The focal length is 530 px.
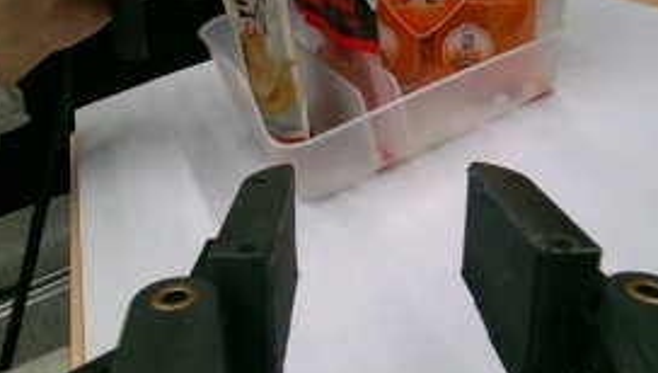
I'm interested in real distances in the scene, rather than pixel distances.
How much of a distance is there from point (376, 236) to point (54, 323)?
1.227 m

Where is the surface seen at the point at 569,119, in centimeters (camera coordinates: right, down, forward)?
(16.3, -4.5, 35.2)

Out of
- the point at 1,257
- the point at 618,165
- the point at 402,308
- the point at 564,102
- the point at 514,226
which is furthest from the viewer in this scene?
the point at 1,257

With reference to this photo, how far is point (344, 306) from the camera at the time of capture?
0.273m

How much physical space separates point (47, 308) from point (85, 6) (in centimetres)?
114.9

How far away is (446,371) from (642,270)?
4.30 inches

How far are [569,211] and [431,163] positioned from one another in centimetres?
9.3

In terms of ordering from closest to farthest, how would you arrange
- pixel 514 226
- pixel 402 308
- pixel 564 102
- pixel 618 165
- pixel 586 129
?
1. pixel 514 226
2. pixel 402 308
3. pixel 618 165
4. pixel 586 129
5. pixel 564 102

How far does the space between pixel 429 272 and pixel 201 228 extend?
6.01 inches

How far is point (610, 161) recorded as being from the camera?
313 millimetres

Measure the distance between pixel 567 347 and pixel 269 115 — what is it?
0.971ft

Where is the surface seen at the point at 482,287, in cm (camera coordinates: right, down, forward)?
(2.8, 1.8, 9.5)

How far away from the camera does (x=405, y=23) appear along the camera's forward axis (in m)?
0.377

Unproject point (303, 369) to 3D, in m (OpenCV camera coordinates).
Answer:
(-0.012, 0.086, 0.250)

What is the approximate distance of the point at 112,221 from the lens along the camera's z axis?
14.74 inches

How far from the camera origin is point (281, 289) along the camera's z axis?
82 mm

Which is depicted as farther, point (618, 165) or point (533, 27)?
point (533, 27)

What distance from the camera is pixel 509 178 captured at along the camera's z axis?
9.5 centimetres

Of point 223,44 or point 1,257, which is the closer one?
point 223,44

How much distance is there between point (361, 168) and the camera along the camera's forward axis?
1.110 feet

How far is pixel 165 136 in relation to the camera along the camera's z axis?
17.80 inches

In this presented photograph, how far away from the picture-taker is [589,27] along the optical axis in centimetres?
44.6
